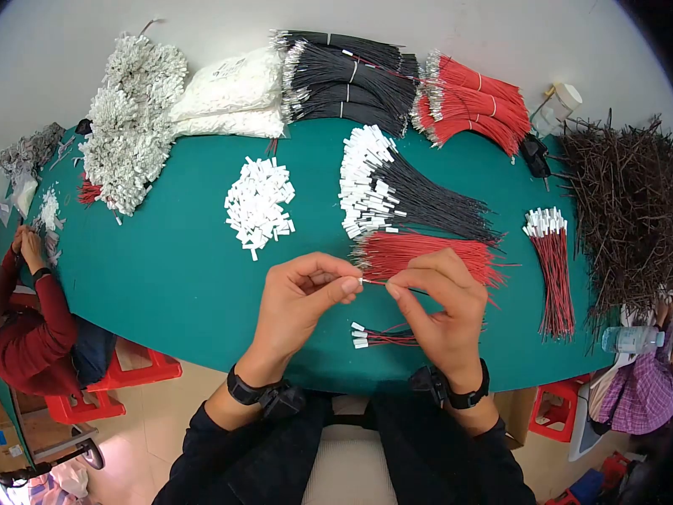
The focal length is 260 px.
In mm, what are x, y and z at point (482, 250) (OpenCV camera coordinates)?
(251, -5, 394)

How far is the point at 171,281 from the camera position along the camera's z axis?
391 mm

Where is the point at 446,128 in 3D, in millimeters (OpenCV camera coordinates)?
(207, -227, 408)

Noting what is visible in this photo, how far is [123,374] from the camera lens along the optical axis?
2.293 ft

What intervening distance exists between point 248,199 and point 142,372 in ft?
3.361

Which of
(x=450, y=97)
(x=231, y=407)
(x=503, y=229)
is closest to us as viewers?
(x=231, y=407)

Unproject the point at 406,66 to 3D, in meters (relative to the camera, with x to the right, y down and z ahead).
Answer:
(0.139, -0.345, 0.380)

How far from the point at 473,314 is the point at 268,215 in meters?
0.326

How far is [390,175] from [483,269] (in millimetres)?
220

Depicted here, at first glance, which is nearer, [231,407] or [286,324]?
[286,324]

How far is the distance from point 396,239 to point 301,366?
0.802ft

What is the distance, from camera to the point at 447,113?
1.225 ft

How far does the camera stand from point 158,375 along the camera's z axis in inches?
35.12

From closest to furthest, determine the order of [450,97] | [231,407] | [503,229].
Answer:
[231,407]
[450,97]
[503,229]

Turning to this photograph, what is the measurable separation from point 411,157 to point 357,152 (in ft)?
0.332

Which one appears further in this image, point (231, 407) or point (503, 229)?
point (503, 229)

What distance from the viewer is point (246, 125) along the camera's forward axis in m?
0.399

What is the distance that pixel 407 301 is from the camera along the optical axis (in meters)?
0.224

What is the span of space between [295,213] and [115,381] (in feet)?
3.338

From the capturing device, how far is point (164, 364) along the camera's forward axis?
96.1cm

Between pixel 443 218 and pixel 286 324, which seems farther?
pixel 443 218

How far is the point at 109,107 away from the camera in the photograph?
276 mm

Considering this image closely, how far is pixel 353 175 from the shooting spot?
0.392 meters
